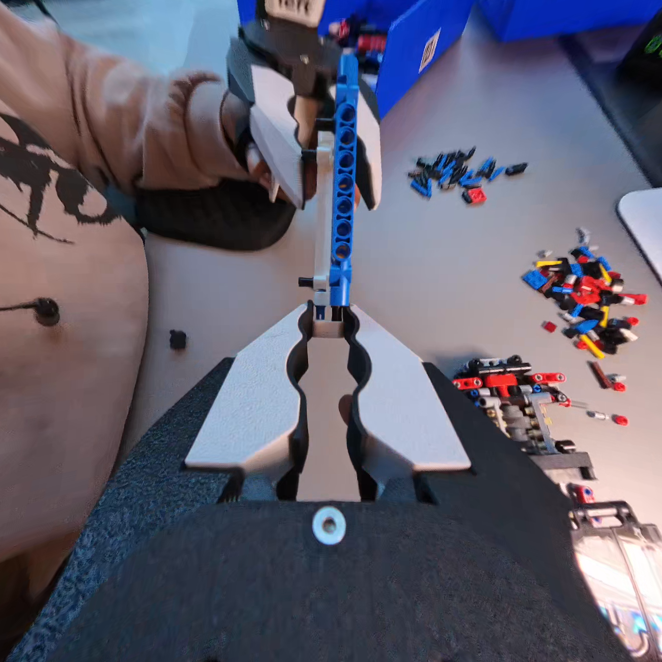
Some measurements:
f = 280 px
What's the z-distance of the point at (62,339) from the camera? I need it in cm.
It's 19.4 cm away.
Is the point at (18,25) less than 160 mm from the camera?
no
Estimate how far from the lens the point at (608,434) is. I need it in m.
Somewhere near 0.225 m.
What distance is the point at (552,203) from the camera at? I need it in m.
Roughly 0.311 m from the viewpoint.
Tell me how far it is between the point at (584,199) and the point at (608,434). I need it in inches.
Close to 9.9 in.
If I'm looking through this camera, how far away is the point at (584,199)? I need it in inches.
12.2 in or so.
